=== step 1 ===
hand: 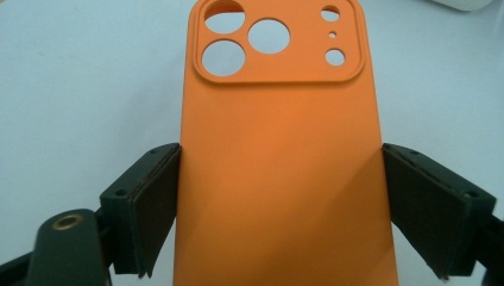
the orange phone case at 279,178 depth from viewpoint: 8.3 cm.
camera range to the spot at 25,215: 16.0 cm.
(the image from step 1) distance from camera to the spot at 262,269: 7.6 cm.
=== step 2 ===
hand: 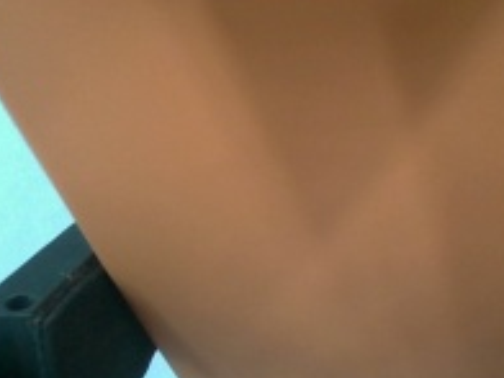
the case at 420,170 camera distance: 5.0 cm.
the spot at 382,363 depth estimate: 8.1 cm.
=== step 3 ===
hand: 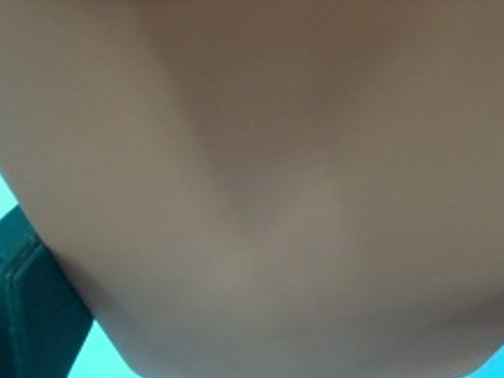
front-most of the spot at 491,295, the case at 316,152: The case at 316,152.
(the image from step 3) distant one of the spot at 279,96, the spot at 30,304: The spot at 30,304.
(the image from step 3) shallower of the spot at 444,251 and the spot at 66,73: The spot at 66,73.
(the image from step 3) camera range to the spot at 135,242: 6.6 cm.
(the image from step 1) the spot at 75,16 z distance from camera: 23.3 cm.
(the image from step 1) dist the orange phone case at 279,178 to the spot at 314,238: 2.0 cm.
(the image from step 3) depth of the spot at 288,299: 7.6 cm.
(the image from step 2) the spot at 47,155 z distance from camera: 6.1 cm.
